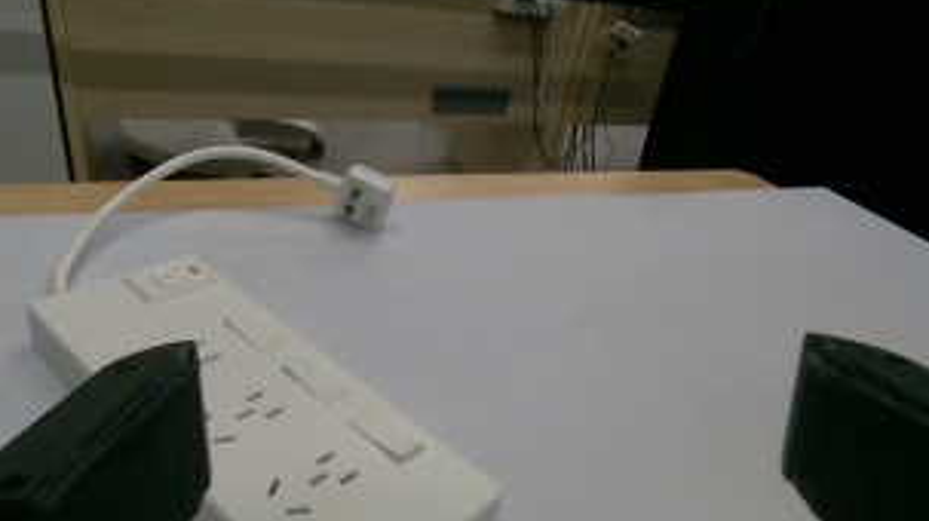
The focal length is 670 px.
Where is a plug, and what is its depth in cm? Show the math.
Location: (366, 194)
Edges: (355, 224), (373, 172)
Apparent size = √((373 − 355)² + (224 − 172)²) = 55 px
Physical size ≈ 3.7 cm
Depth = focal length × physical size ÷ apparent size = 670 × 3.7 ÷ 55 = 45.1 cm
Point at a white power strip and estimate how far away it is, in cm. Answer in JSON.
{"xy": [347, 513], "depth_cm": 23.2}
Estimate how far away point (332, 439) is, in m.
0.259
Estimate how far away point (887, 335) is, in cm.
44.8
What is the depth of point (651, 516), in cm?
28.4
